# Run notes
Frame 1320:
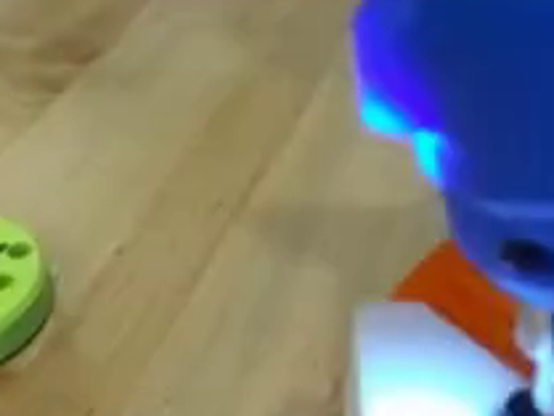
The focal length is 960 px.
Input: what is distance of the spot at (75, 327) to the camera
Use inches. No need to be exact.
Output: 16 inches.
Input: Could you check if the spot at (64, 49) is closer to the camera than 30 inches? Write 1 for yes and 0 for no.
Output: 1
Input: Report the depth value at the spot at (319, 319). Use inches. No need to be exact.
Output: 16 inches.
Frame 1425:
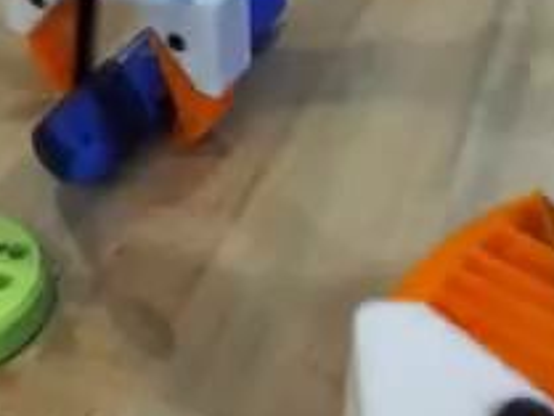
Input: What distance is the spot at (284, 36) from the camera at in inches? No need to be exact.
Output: 24 inches.
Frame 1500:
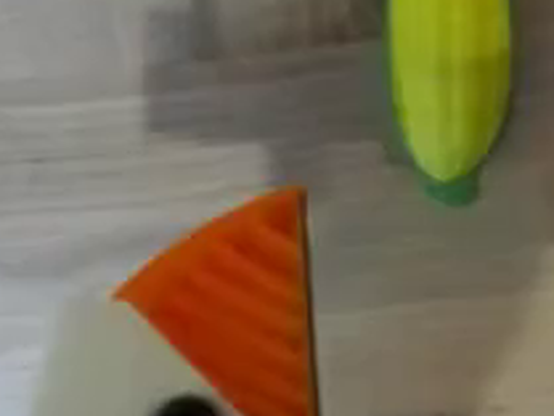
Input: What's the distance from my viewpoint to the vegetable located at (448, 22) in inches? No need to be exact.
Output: 10 inches.
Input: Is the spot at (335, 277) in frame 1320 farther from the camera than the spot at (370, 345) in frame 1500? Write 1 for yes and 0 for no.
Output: 1
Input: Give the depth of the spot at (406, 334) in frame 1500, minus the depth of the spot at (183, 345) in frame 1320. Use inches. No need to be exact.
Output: -3 inches.
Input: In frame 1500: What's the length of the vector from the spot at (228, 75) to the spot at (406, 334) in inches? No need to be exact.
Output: 4 inches.
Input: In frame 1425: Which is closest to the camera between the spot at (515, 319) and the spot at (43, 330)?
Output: The spot at (515, 319).
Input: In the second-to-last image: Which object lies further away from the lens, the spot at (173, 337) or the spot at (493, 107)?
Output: The spot at (493, 107).
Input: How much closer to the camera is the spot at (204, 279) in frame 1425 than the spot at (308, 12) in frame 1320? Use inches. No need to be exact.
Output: 8 inches.
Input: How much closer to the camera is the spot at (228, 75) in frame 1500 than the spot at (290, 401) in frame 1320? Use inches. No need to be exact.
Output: 3 inches.
